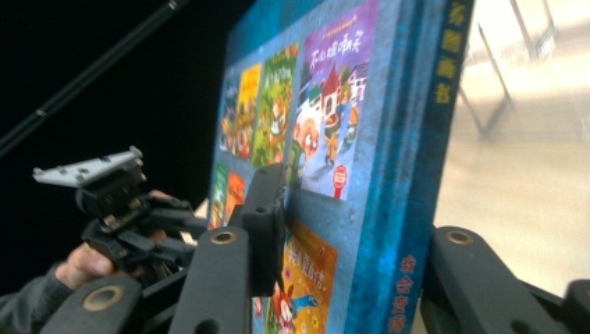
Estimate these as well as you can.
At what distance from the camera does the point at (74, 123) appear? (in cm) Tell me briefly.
69.7 cm.
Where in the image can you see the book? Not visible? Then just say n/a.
(388, 139)
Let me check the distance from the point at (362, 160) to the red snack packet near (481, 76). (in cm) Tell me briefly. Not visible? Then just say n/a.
n/a
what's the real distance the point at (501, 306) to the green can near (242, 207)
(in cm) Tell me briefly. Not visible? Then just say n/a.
n/a
